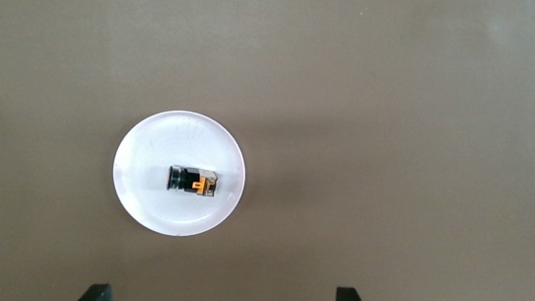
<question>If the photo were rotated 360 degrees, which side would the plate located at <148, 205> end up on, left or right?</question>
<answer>left</answer>
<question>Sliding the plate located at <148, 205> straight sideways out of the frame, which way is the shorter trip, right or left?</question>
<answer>left</answer>
